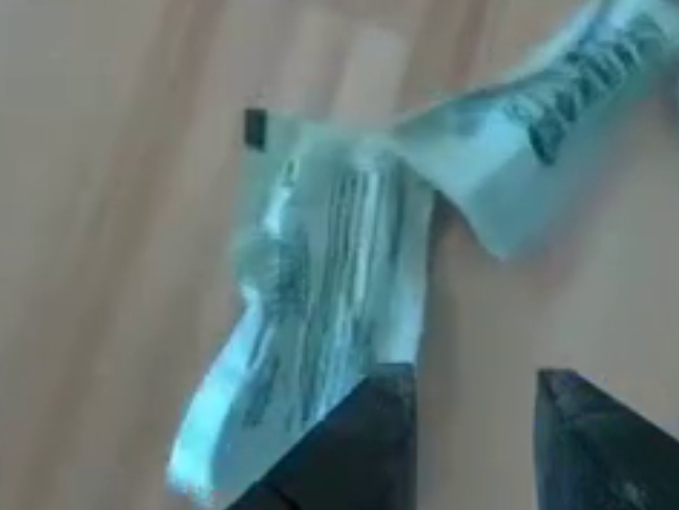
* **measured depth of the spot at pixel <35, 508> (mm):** 135
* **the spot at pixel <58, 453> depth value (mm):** 136
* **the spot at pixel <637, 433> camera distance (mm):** 86
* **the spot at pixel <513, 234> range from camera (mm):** 144
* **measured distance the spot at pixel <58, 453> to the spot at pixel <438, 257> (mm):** 64
